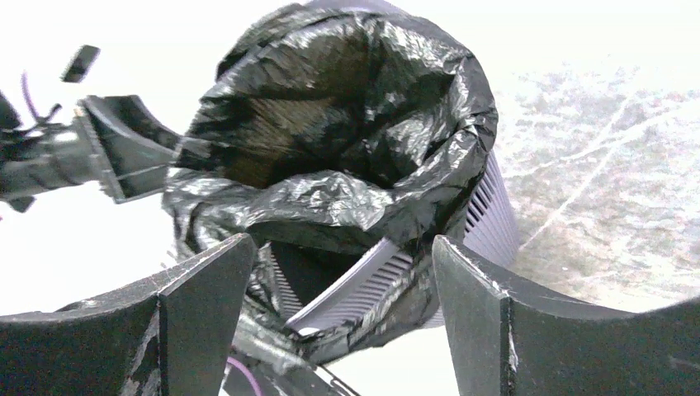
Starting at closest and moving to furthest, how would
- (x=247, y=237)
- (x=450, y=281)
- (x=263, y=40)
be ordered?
(x=450, y=281)
(x=247, y=237)
(x=263, y=40)

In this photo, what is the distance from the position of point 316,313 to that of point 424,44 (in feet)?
0.544

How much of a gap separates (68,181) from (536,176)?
0.525m

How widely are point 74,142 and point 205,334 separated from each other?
0.339 meters

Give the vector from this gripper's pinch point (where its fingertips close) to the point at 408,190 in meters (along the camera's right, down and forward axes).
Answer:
(0.032, -0.021, 0.031)

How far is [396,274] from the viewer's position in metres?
0.208

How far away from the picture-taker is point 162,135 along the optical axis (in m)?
0.408

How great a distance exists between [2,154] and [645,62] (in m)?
0.706

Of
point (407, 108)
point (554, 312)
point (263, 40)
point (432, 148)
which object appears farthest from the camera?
point (263, 40)

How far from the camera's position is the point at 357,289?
204 millimetres

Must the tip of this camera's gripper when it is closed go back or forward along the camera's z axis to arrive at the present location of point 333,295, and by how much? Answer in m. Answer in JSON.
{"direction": "forward", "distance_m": 0.048}

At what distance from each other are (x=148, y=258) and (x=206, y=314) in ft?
2.647

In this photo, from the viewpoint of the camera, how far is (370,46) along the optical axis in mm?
237

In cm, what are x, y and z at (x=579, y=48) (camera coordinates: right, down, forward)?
(30.4, -20.3, 48.5)

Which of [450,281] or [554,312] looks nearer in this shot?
[554,312]

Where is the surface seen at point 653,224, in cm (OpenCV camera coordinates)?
(31.3, 3.0, 37.4)

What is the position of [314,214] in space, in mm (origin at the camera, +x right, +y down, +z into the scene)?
(-23, 10, 200)

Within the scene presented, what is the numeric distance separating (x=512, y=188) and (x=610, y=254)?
0.131 meters

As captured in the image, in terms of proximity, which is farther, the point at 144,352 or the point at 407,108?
the point at 407,108

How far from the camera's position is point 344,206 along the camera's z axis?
194 millimetres

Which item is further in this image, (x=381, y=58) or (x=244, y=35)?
(x=244, y=35)

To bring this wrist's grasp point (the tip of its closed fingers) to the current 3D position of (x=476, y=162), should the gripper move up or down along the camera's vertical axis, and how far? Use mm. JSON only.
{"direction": "up", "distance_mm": 36}

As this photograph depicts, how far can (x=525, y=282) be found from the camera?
0.092 metres

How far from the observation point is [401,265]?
203mm

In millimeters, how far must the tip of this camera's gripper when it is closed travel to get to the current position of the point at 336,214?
46

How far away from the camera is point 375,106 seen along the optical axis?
0.281m

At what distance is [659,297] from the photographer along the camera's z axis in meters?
0.351
